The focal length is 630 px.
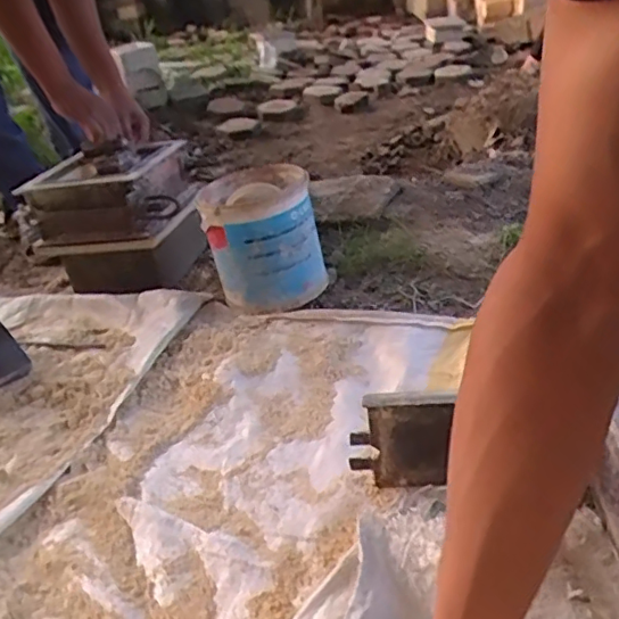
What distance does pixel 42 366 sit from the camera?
900mm

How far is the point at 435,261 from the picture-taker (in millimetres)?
1041

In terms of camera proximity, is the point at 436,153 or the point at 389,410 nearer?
the point at 389,410

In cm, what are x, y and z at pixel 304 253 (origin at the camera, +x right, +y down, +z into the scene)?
(-0.8, -8.8, 98.3)

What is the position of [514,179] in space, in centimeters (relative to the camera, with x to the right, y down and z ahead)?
(41.7, -26.4, 128.3)

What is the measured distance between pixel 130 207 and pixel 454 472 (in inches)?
34.22

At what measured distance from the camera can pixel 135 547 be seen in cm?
62.9

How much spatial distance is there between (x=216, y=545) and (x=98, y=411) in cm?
28.2

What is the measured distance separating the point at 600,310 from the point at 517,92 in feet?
5.959

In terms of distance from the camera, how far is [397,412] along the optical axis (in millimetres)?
618

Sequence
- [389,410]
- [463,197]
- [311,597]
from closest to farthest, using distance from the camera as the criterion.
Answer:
[311,597]
[389,410]
[463,197]

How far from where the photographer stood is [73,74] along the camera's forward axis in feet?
4.804

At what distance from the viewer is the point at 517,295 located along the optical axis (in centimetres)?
31.5

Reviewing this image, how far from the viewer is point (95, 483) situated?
0.709 m

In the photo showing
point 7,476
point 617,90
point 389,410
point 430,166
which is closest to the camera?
point 617,90

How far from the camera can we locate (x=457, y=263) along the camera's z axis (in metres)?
1.015

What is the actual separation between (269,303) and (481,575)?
2.273 ft

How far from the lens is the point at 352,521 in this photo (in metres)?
0.629

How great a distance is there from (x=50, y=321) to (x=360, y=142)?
1994 millimetres

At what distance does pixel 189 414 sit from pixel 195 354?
116 mm

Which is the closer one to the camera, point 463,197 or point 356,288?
point 356,288

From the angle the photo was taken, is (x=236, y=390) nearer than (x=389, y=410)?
No

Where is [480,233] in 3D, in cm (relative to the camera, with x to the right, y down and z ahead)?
(30.2, -13.4, 111.6)
